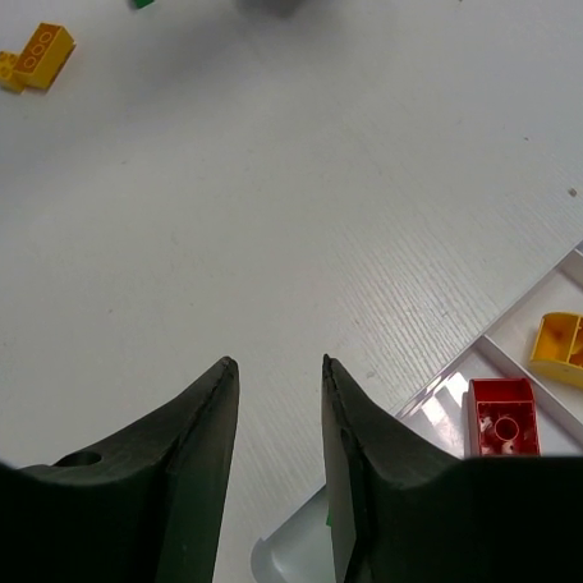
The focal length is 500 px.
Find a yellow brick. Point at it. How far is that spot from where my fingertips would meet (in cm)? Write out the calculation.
Where the fingertips would meet: at (279, 370), depth ≈ 14.9 cm
Yellow brick: at (49, 47), depth ≈ 50.4 cm
Forward = object depth - fingertip depth = 50.4 - 14.9 = 35.5 cm
Right of the fingertips ≈ -25.0 cm
Down from the fingertips ≈ -28.8 cm
Total distance = √(forward² + right² + down²) = √(35.5² + (-25.0)² + (-28.8)²) = 52.1 cm
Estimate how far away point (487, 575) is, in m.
0.03
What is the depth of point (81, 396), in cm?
39.6
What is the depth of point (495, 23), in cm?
41.7
